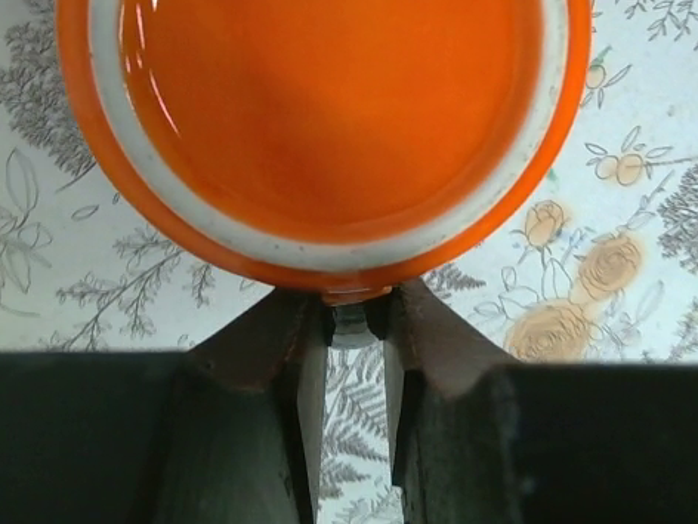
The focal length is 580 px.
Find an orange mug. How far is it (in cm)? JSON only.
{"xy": [326, 24], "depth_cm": 8.6}
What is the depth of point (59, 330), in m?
0.20
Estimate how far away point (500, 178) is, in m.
0.09
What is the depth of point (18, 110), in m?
0.17
